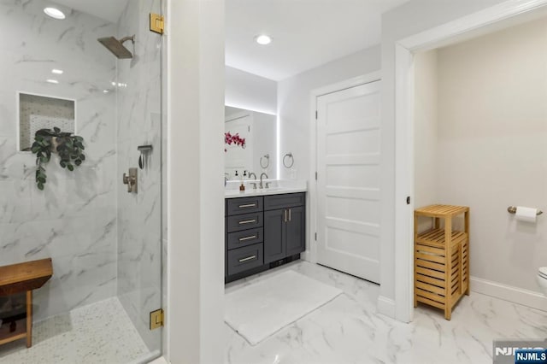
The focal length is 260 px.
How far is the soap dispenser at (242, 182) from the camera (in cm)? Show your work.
Endpoints: (244, 170), (241, 192)
Actual size ≈ 25.7 cm
Size in the image = √((244 - 241)² + (192 - 170)²) = 22 px
Distance = focal length × actual size / size in the image = 260 × 25.7 / 22 = 303.7 cm
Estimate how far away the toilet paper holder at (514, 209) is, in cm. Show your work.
Endpoints: (507, 209), (543, 211)
Actual size ≈ 32.5 cm
Size in the image = √((543 - 507)² + (211 - 209)²) = 36 px
Distance = focal length × actual size / size in the image = 260 × 32.5 / 36 = 234.7 cm
